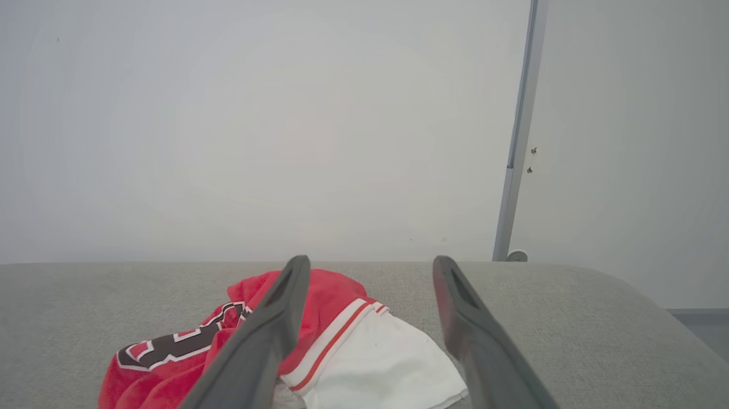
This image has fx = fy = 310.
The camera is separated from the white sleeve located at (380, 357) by 237mm.
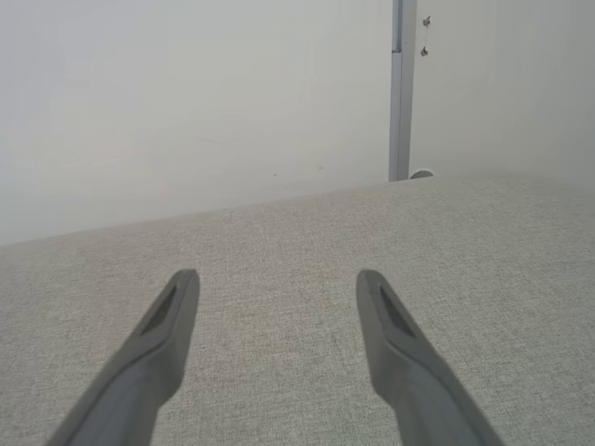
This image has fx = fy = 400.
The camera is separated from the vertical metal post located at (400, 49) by 525mm.
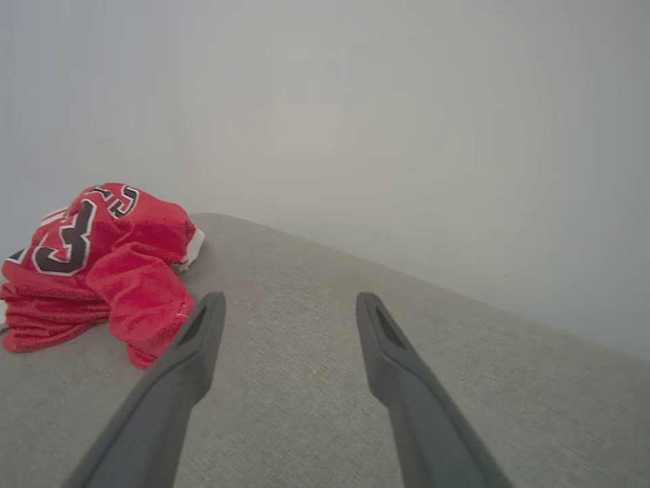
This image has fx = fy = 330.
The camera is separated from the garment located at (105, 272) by 256mm.
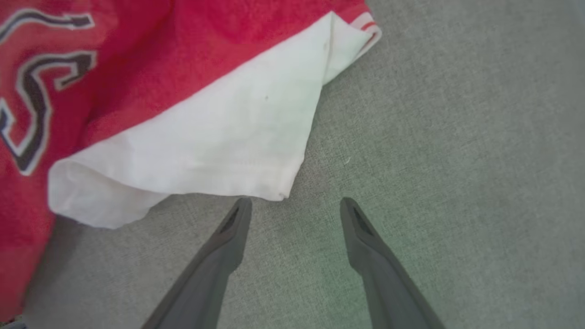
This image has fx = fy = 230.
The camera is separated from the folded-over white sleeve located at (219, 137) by 104mm.
